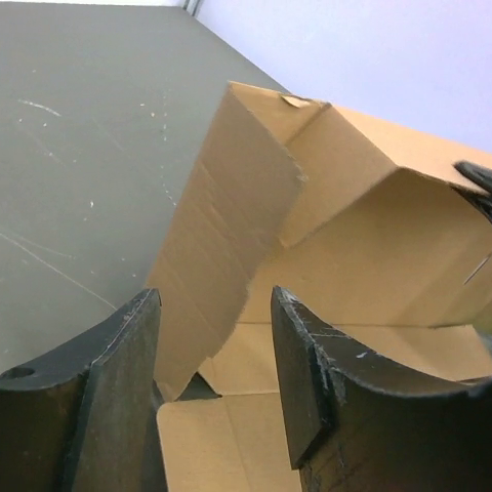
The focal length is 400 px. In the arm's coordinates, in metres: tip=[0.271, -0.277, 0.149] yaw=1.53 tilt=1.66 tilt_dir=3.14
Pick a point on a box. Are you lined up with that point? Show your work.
Box: pixel (323, 200)
Going straight down, the gripper lands at: (128, 429)
Gap right in the image ≈ 0.046 m
Gap up in the image ≈ 0.056 m
Image right, in the arm's axes = (cos(yaw), sin(yaw)) = (cos(1.53), sin(1.53)) = (0.041, 0.999)
Image up, in the arm's axes = (-sin(yaw), cos(yaw)) = (-0.999, 0.041)
Move = gap right × image right + gap up × image up = 0.046 × (0.041, 0.999) + 0.056 × (-0.999, 0.041) = (-0.054, 0.048) m
Goal = tip + move = (0.271, -0.277) + (-0.054, 0.048) = (0.217, -0.229) m
Length of the move = √((-0.054)² + 0.048²) = 0.072 m
Lined up (within 0.02 m)? 0.072 ≥ 0.02, so no
